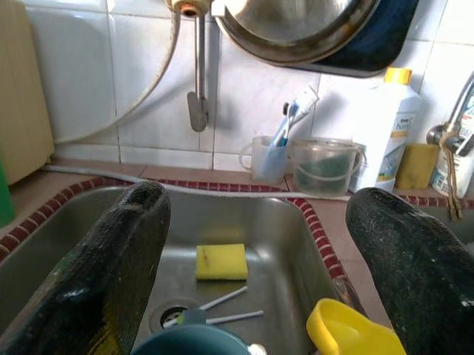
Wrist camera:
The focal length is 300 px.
| object width the yellow sponge | 0.093 m. |
| camera-to-yellow bowl distance | 0.201 m. |
